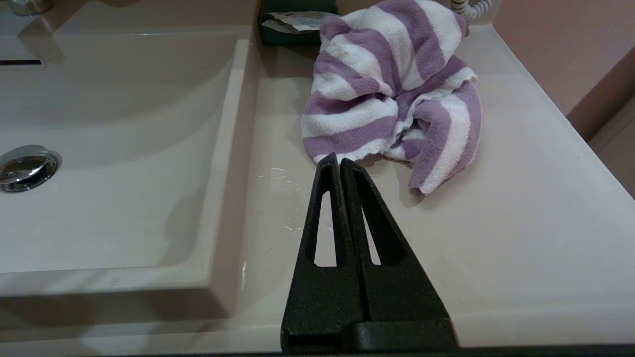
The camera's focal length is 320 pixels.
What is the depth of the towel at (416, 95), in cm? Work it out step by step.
True size ≈ 16.7 cm
Edges: (312, 74), (480, 108)
Size in pixels = √((480 - 312)² + (108 - 74)²) = 171 px
Depth = focal length × true size / size in pixels = 320 × 16.7 / 171 = 31.3 cm
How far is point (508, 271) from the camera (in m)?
0.247
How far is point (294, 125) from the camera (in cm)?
35.0
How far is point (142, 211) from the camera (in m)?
0.330
